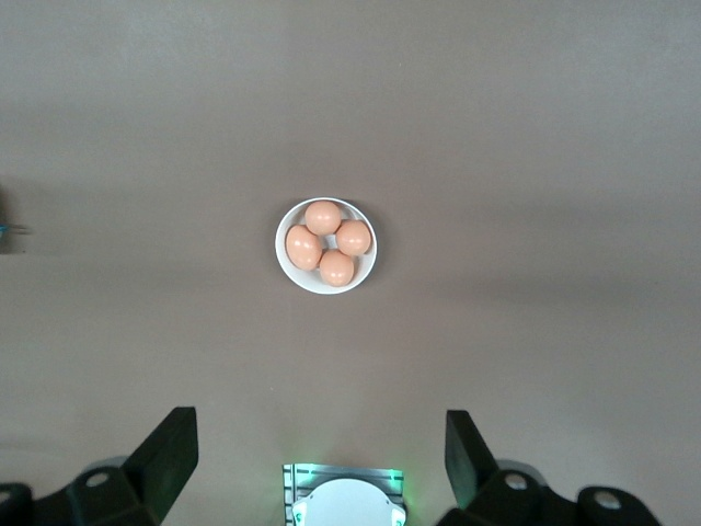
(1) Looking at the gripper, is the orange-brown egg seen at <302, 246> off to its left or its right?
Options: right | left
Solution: left
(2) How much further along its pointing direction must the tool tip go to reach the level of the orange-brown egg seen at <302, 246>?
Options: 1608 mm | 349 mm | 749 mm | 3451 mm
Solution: 349 mm
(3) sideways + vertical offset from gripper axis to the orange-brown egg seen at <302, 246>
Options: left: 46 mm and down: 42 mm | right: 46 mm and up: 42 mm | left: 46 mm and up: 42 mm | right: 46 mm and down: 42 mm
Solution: left: 46 mm and up: 42 mm
